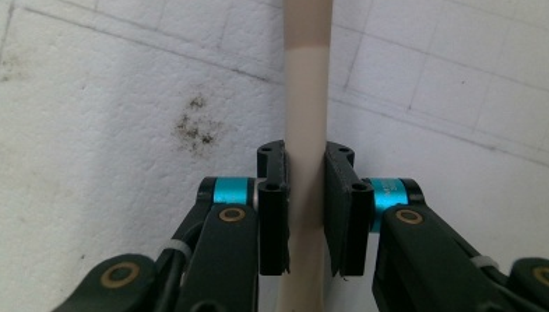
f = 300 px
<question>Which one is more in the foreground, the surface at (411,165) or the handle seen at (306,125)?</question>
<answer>handle seen at (306,125)</answer>
